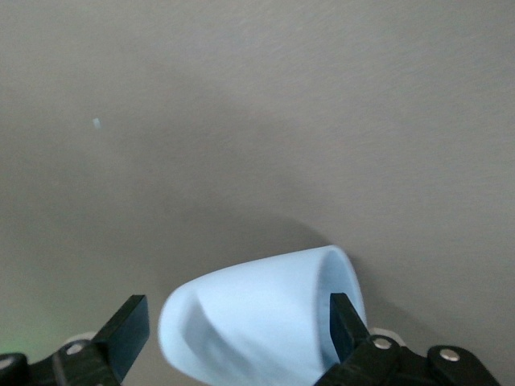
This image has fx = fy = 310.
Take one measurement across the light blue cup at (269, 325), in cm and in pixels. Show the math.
Physical span ≈ 11.7 cm
Edge pixels: (161, 347), (363, 306)
Span in the image = √((363 - 161)² + (347 - 306)²) = 206 px
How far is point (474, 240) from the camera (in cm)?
16.5
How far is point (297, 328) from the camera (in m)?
0.14
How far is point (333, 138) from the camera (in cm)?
18.5
